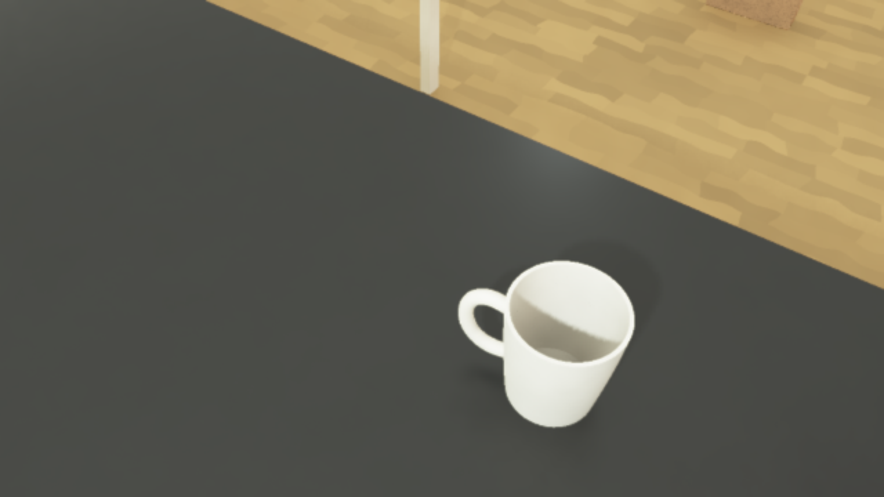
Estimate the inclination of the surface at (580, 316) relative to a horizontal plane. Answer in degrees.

Around 85°.

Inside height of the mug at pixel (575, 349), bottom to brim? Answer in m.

Around 0.09 m.

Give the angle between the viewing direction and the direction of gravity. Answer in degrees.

Around 40°.

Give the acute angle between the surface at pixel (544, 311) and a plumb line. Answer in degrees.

Around 5°.

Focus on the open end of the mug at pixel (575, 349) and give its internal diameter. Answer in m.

Around 0.07 m.

